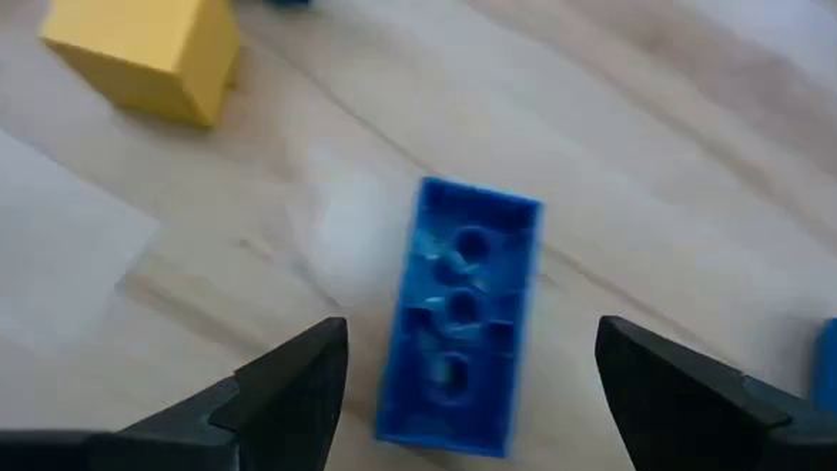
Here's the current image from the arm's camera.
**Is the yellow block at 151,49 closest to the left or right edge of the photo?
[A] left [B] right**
A

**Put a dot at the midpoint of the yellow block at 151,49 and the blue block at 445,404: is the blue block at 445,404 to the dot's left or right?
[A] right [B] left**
A

